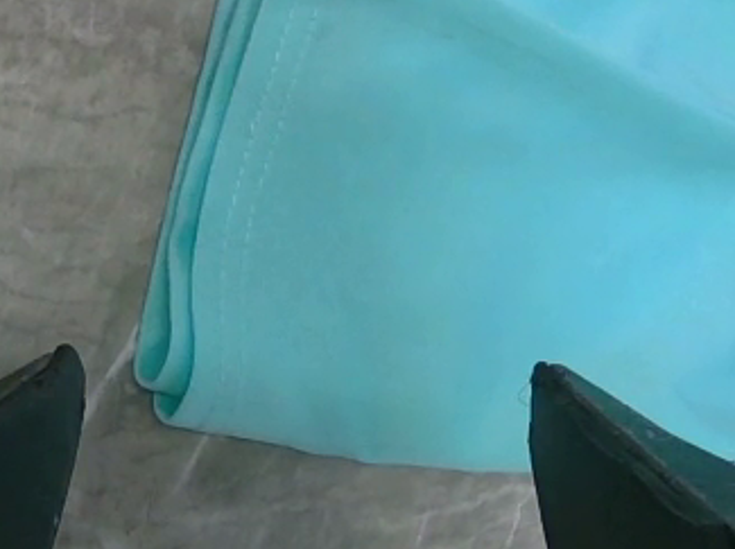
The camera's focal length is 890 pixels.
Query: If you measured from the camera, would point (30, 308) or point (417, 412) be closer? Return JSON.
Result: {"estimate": "point (30, 308)"}
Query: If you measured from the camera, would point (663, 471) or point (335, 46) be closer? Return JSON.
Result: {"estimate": "point (663, 471)"}
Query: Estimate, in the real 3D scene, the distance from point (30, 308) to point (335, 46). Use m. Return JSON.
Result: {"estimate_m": 0.097}
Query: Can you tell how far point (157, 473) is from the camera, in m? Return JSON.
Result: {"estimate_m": 0.216}
